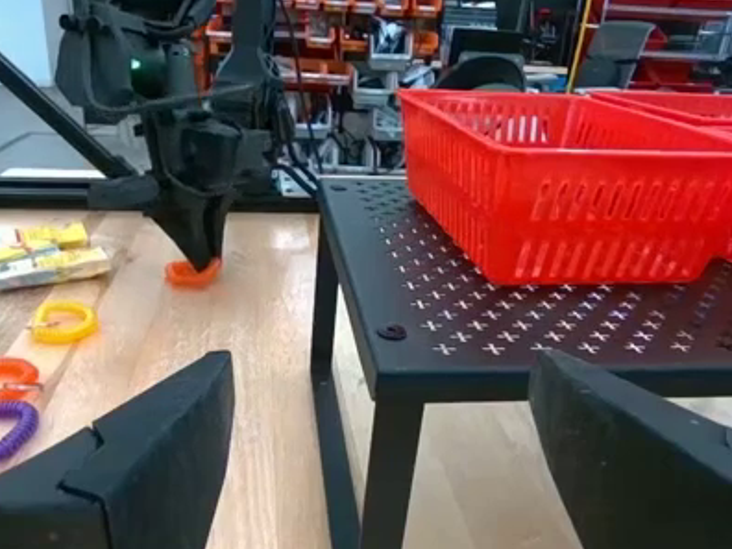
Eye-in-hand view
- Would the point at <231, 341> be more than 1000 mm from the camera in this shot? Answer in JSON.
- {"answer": false}
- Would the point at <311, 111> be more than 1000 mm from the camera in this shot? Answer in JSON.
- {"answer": true}
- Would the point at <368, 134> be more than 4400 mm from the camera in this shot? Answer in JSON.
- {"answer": false}
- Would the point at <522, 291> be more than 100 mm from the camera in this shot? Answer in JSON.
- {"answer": true}
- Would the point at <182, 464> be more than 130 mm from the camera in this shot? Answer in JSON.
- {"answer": false}
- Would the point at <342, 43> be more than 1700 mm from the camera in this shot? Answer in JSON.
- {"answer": true}
